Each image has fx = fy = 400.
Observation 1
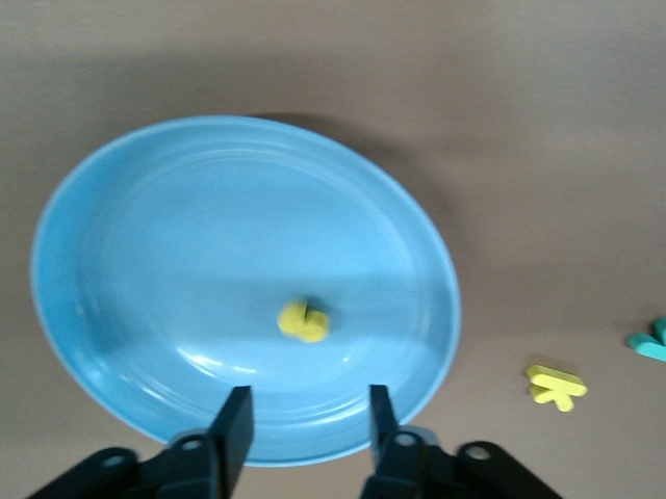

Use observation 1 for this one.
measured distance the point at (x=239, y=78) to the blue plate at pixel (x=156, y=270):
99 mm
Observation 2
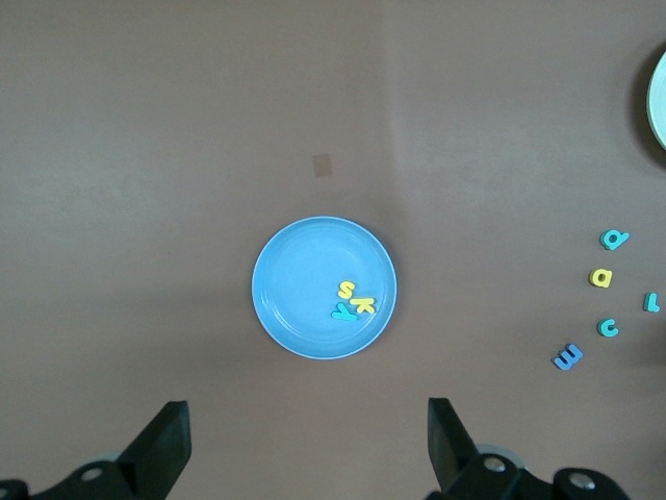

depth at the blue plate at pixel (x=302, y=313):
570 mm
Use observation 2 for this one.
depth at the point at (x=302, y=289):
567 mm
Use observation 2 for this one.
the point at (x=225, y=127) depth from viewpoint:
557 mm
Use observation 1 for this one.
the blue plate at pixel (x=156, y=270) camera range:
197 mm
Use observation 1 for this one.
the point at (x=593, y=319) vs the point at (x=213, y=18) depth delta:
60 mm
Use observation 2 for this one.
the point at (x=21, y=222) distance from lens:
577 mm
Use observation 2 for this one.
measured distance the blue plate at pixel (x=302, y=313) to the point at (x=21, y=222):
427 mm
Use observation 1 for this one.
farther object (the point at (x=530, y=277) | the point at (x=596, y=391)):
The point at (x=596, y=391)
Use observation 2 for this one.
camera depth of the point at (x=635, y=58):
533 mm
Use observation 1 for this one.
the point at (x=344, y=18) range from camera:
151 mm
